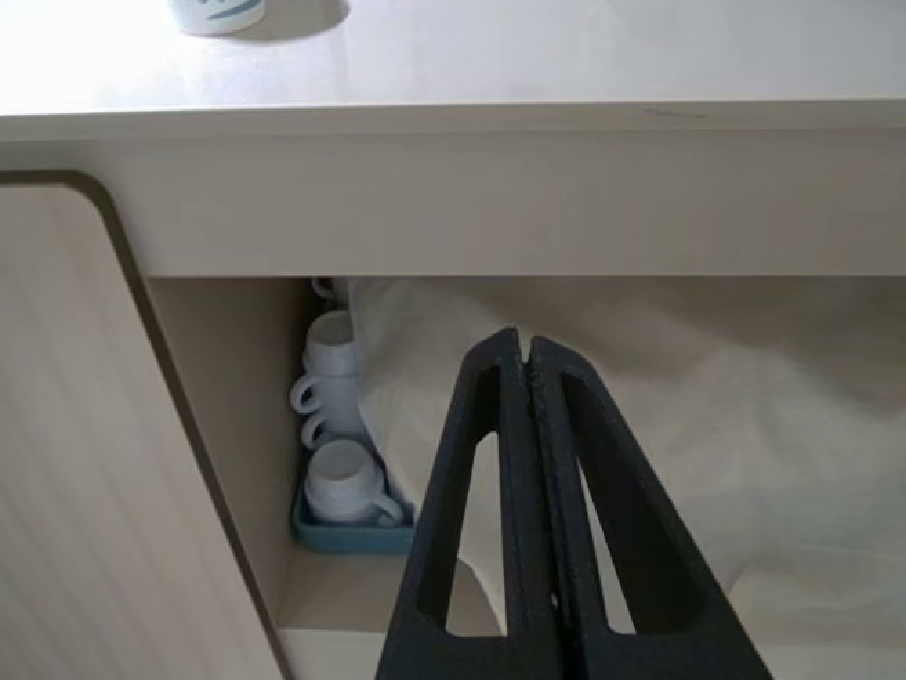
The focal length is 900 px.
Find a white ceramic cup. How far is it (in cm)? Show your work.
Position in the image: (344, 476)
Opposite edges: (354, 524), (356, 443)
Size in the image = sqrt((356 - 354)**2 + (524 - 443)**2) = 81 px
Physical size ~ 7.5 cm
Distance from the camera = focal length * physical size / size in the image = 900 * 7.5 / 81 = 83.3 cm
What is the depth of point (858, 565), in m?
0.739
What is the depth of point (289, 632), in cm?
79.9
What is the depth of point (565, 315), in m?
0.769
